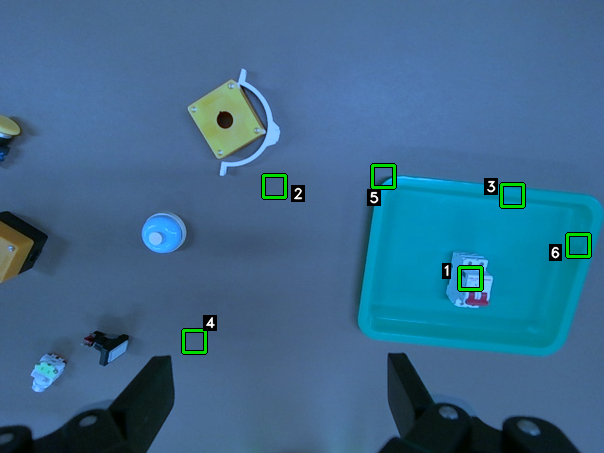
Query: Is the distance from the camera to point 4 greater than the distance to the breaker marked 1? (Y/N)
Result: Y
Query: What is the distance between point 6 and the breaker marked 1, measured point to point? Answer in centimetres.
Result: 18.3
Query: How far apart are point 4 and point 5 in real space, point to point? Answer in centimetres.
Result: 42.0
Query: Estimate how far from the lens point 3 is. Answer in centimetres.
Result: 52.7
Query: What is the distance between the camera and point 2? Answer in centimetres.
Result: 55.9
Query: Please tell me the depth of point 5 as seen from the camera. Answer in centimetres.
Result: 55.0
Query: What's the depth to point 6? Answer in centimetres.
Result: 54.4
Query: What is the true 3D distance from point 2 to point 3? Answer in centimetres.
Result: 35.1
